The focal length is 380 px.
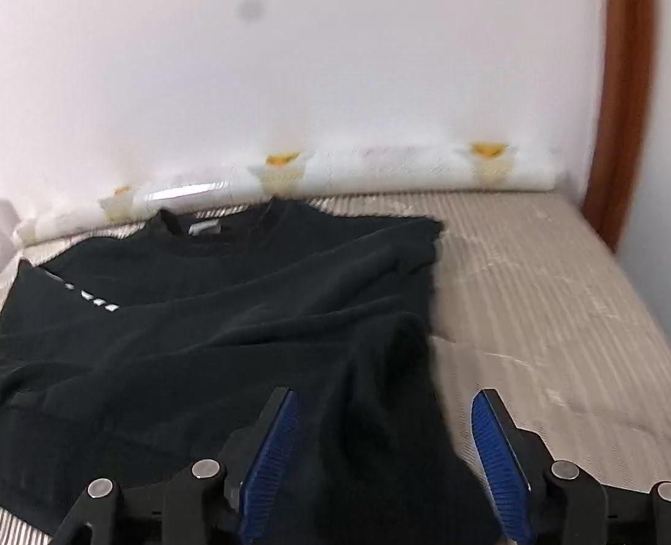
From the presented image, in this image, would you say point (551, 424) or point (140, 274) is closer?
point (551, 424)

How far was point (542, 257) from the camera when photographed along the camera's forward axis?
12.04 inches

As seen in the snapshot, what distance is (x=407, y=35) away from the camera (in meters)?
0.359

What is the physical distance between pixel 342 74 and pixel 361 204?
0.157m

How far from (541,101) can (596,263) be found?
0.737ft

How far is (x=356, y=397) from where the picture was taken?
0.197 metres

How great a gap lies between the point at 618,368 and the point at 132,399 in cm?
33.2

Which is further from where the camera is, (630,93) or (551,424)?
(630,93)

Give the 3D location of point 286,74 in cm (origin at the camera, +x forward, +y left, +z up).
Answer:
(39.9, 6.3, 23.2)

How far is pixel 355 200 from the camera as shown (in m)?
0.421

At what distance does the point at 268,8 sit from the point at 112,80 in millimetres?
232

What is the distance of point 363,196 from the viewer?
424 mm

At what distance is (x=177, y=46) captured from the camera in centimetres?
37.6

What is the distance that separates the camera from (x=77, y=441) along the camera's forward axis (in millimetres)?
191

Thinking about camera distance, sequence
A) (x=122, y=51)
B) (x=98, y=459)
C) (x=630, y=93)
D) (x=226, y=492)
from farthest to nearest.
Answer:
(x=122, y=51)
(x=630, y=93)
(x=98, y=459)
(x=226, y=492)

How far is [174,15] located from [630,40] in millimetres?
531

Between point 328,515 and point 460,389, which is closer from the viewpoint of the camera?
point 328,515

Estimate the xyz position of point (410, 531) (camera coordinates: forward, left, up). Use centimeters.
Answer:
(14.7, -3.2, -12.4)

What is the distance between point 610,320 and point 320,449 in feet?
0.776

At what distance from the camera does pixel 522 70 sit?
36.3 cm

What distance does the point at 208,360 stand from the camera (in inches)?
8.93

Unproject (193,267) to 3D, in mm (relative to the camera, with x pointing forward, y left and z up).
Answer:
(335, 133, 6)

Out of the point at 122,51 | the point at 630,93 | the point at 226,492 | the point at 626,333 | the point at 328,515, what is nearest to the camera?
the point at 226,492
